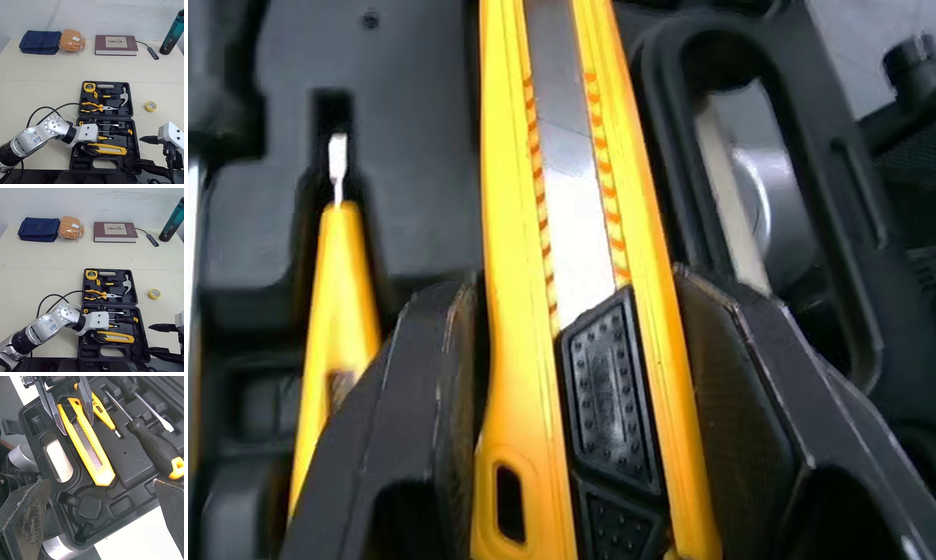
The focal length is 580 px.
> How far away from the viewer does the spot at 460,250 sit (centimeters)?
10.8
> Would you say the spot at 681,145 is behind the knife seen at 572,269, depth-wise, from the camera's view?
Yes
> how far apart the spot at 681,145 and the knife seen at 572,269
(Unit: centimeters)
5.3
